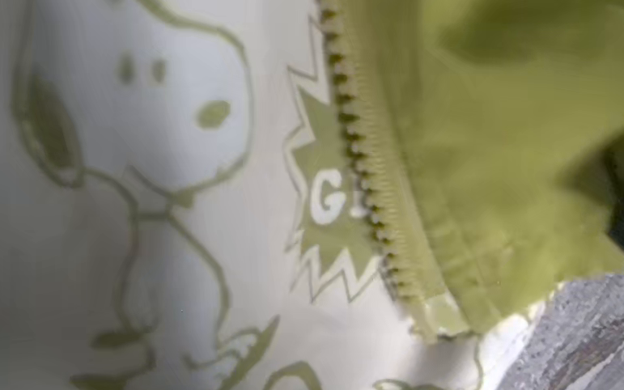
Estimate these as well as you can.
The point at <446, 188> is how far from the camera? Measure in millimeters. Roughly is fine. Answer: 104
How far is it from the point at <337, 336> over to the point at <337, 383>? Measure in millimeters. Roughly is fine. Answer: 10
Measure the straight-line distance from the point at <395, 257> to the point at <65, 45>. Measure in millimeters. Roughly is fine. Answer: 68
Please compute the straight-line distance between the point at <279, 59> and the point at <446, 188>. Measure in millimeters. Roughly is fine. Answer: 38
